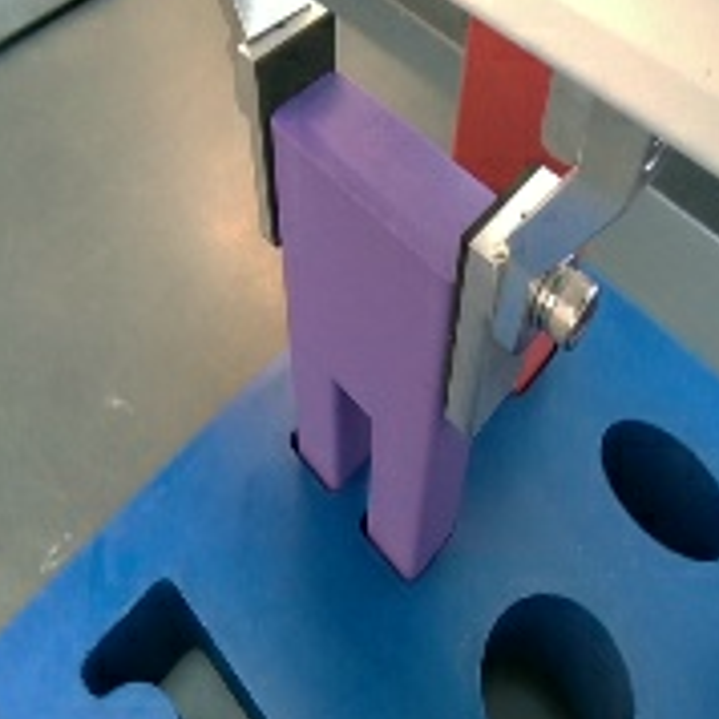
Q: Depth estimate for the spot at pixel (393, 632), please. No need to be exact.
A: 18 centimeters.
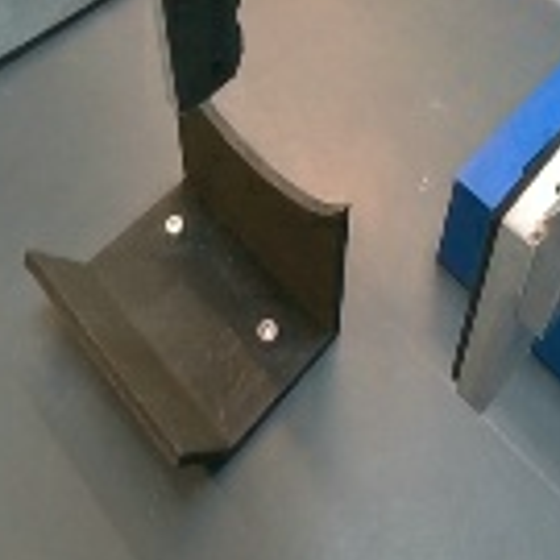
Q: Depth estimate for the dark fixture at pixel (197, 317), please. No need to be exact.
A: 34 centimeters.
